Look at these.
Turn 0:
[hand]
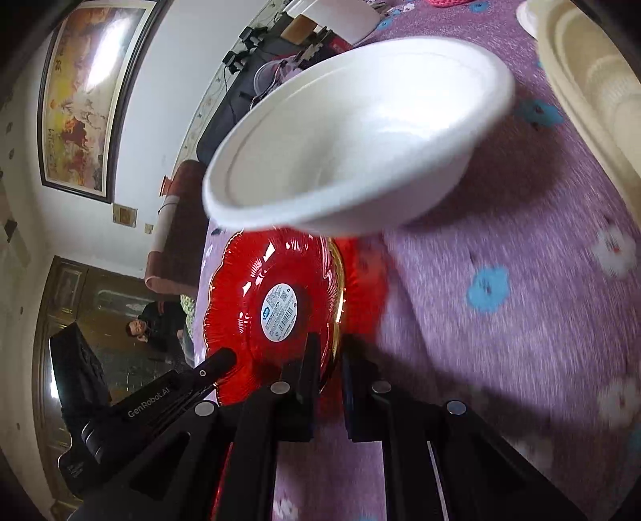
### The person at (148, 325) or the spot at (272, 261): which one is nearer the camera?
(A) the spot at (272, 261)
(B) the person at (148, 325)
A

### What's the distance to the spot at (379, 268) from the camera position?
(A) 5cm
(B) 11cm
B

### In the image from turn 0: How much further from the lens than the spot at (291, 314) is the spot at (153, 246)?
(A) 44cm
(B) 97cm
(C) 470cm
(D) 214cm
B

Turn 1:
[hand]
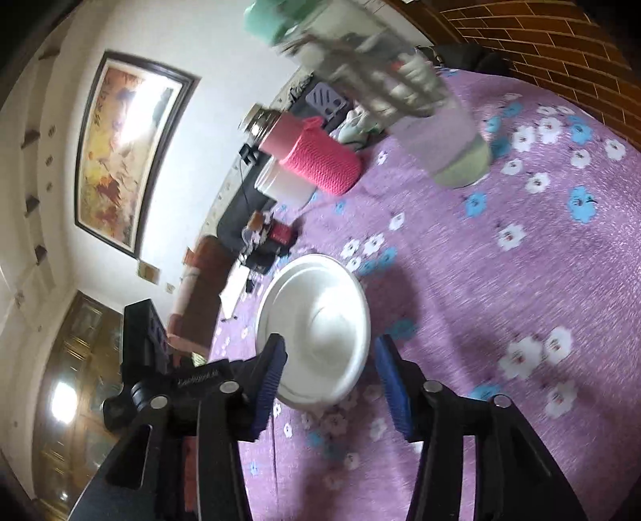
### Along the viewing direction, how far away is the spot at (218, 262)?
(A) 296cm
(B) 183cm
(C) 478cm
B

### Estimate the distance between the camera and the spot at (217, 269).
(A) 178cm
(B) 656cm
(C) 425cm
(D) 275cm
A

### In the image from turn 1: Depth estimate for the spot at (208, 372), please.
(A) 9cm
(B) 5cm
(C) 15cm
C

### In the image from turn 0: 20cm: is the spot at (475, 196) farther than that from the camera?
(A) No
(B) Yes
A

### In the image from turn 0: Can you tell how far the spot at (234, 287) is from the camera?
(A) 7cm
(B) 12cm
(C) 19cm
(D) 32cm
C

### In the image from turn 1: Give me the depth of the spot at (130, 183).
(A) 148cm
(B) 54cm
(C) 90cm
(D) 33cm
A

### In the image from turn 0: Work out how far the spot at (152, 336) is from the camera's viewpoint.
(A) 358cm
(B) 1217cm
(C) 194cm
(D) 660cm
C

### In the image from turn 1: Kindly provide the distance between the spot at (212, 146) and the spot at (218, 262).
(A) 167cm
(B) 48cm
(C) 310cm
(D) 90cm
D

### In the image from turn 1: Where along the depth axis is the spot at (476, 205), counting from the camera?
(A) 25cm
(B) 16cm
B

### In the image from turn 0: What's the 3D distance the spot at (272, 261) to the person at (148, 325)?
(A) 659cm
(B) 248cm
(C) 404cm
B

